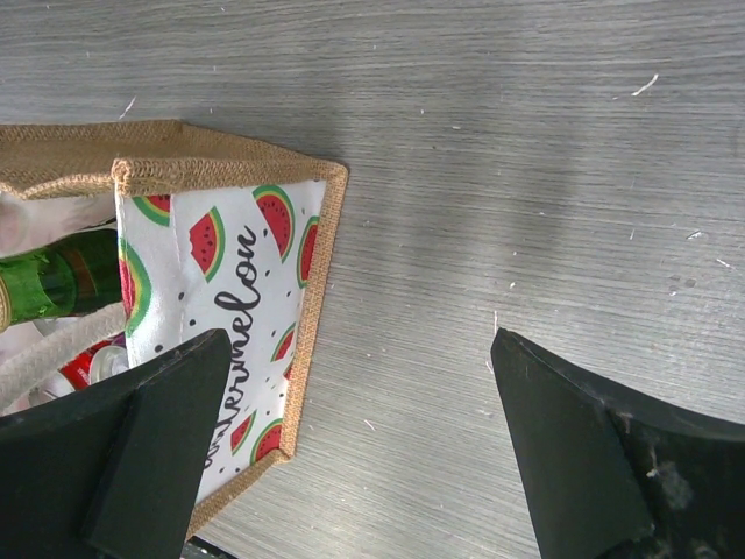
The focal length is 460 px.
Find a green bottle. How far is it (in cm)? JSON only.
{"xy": [65, 278], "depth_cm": 18.0}
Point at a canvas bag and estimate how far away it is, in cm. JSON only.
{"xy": [71, 151], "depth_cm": 23.0}
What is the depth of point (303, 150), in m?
0.29
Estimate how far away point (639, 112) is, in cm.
21.0
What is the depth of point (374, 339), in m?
0.30
